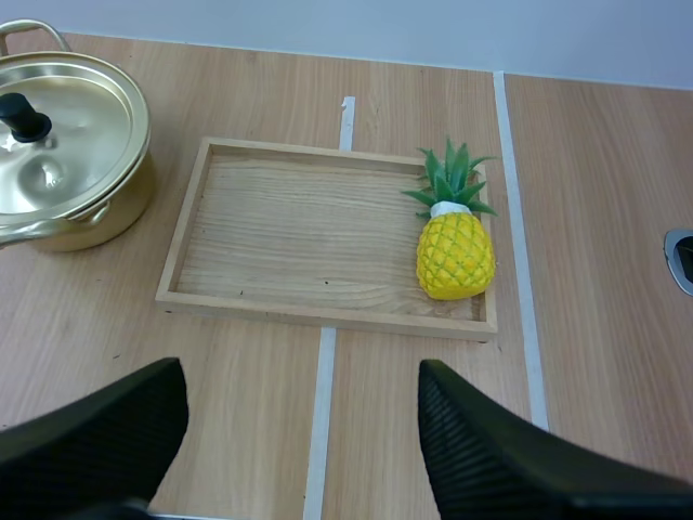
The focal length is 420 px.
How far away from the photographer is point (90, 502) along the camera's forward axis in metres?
0.076

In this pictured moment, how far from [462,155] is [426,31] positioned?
0.191 m

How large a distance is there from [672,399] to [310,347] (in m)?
0.290

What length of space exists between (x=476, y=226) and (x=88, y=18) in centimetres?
46.2

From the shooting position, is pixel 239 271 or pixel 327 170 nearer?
pixel 239 271

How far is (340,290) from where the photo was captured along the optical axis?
34.2 cm

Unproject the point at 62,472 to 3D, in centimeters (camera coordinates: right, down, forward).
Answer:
(-4.7, 3.5, 6.9)

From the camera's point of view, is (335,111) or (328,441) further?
(335,111)

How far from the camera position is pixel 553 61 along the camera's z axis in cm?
45.3

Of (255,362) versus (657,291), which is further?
(657,291)

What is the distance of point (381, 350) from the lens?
33.2 centimetres

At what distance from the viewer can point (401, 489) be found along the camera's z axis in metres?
0.292

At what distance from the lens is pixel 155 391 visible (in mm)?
100

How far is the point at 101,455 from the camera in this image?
79 mm

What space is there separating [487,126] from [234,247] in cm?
28.7

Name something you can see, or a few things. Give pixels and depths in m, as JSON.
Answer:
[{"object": "pineapple", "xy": [455, 250], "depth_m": 0.299}, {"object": "tray", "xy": [283, 239], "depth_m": 0.359}]

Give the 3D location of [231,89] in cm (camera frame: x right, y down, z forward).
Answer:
(-12.4, -18.4, 44.0)

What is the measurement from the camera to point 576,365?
13.22 inches
